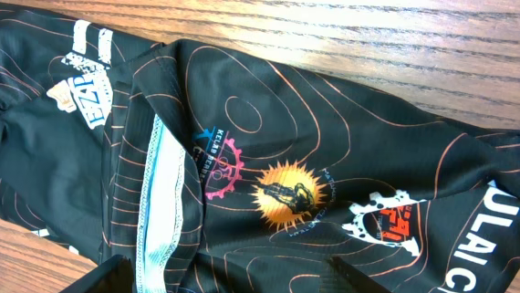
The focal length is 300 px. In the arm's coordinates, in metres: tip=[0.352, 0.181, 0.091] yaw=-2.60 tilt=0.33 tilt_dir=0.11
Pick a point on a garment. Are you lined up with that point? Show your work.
Garment: at (198, 159)
Going straight down, the gripper lands at: (269, 184)
Offset right in the picture: about -0.045 m
Offset up in the picture: about 0.011 m
Picture right, in the arm's axes = (cos(yaw), sin(yaw)) = (cos(-2.60), sin(-2.60)) = (-0.857, -0.516)
Picture up, in the arm's axes = (-sin(yaw), cos(yaw)) = (0.516, -0.857)
Move = offset right * picture right + offset up * picture up = -0.045 * (-0.857, -0.516) + 0.011 * (0.516, -0.857) = (0.044, 0.014) m
Goal = tip + move = (0.352, 0.181) + (0.044, 0.014) = (0.396, 0.195) m
Distance to move = sqrt(0.044^2 + 0.014^2) = 0.046 m
Lined up (within 0.02 m)? 0.046 >= 0.02, so no
